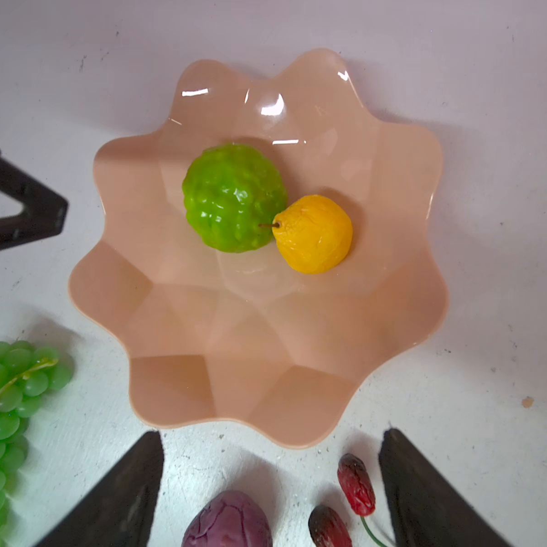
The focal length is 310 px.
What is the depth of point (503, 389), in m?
0.211
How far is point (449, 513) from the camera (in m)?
0.062
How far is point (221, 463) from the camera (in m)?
0.234
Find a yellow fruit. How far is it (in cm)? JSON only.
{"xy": [312, 229], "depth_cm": 19.7}
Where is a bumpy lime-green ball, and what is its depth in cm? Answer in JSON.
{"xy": [233, 185], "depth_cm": 19.7}
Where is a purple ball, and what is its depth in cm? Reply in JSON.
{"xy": [230, 523], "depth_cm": 18.6}
